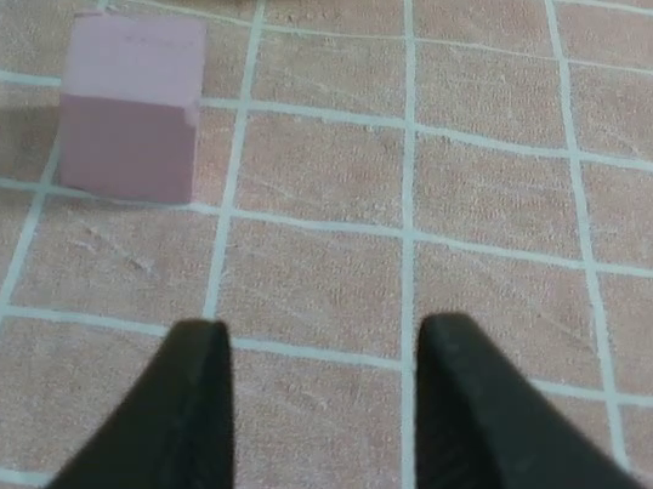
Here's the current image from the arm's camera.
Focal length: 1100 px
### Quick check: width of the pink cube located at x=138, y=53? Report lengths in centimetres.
3.3

